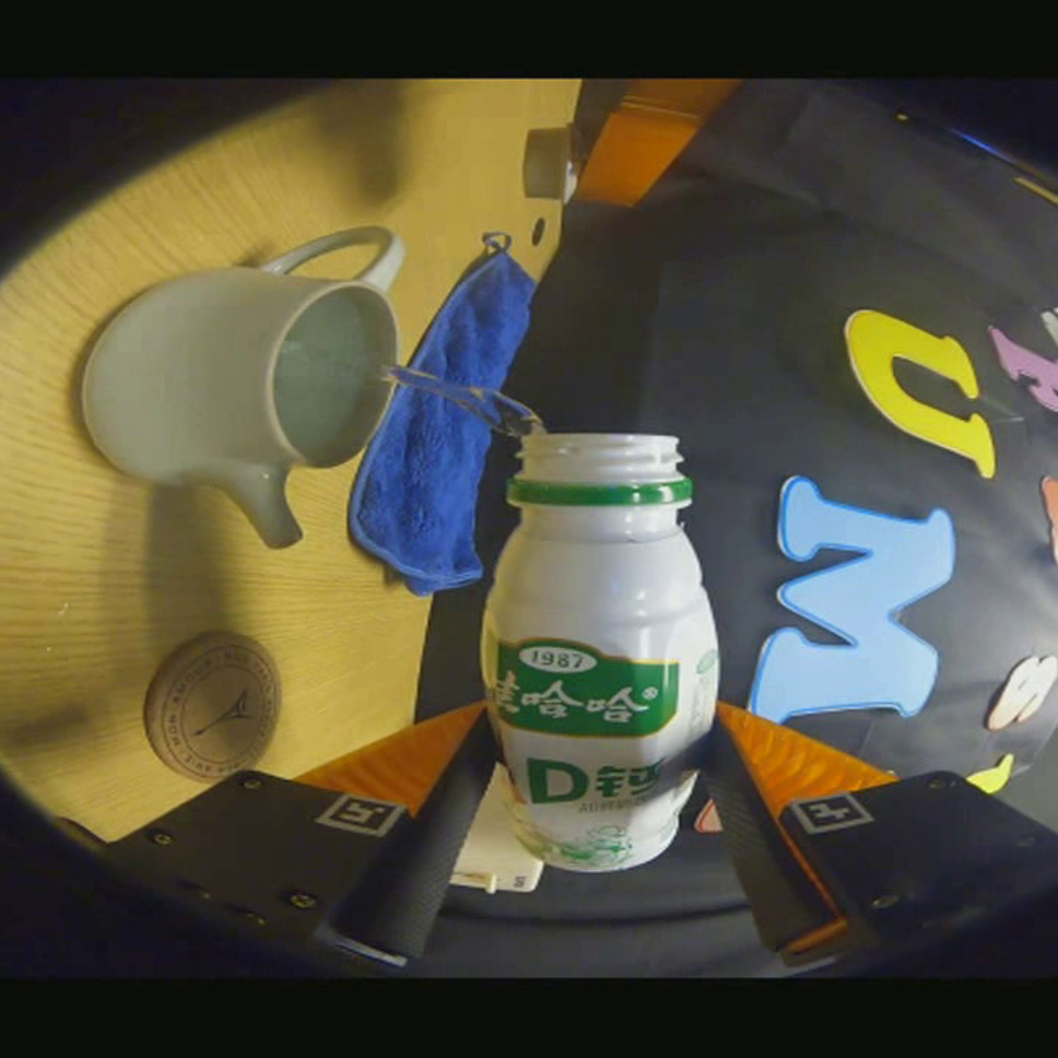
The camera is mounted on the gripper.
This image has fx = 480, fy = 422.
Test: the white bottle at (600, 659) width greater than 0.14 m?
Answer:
No.
